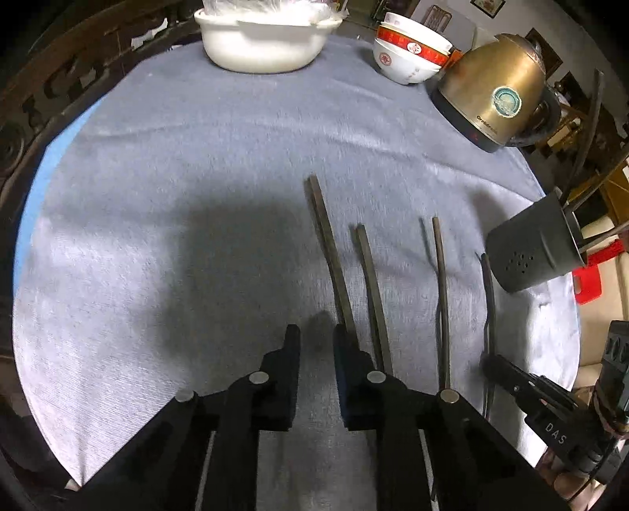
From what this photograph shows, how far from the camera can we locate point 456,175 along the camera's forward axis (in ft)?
0.73

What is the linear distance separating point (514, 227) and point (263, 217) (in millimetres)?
216

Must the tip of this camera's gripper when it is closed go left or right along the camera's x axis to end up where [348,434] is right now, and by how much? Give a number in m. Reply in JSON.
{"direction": "right", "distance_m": 0.022}

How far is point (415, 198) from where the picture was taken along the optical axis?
190 mm

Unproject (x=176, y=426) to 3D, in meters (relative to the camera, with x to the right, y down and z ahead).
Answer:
(-0.041, 0.047, 0.053)

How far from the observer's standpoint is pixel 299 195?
16.3cm

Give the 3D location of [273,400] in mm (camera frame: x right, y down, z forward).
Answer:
(-13, 43, 70)

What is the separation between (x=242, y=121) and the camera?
0.18 meters

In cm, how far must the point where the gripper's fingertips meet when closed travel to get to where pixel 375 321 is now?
4.2

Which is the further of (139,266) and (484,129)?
(484,129)

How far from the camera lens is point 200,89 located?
0.18m

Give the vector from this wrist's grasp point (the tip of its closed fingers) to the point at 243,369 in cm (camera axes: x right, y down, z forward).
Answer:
(-3.8, 2.1, -0.9)

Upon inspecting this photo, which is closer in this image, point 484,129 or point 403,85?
point 484,129

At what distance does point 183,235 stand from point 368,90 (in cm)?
27.7

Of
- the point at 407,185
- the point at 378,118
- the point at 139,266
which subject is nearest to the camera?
the point at 139,266

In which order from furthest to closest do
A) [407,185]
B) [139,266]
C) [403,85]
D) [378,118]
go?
[403,85]
[378,118]
[407,185]
[139,266]

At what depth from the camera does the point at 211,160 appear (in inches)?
6.17

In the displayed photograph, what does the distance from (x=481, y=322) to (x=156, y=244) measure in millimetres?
254

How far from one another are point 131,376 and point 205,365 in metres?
0.05

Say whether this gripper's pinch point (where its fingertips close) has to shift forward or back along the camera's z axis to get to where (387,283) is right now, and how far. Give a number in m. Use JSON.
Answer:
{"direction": "forward", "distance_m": 0.027}

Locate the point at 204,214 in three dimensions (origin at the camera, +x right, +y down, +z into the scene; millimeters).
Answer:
(-71, -36, 143)

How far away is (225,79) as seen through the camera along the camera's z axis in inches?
7.61

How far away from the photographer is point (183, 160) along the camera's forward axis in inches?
5.96

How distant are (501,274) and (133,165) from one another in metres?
0.33

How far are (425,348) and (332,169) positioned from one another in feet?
0.49

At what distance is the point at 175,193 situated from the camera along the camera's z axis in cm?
14.2

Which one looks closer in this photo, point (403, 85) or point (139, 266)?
point (139, 266)
